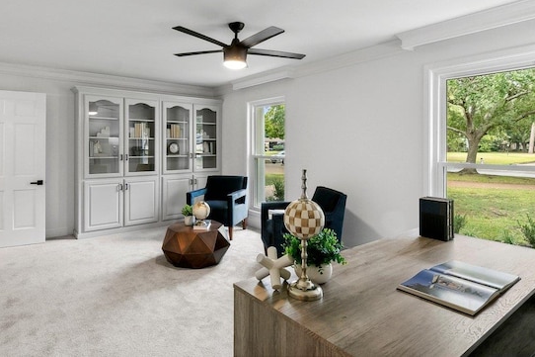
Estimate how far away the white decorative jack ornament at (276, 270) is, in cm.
142.1
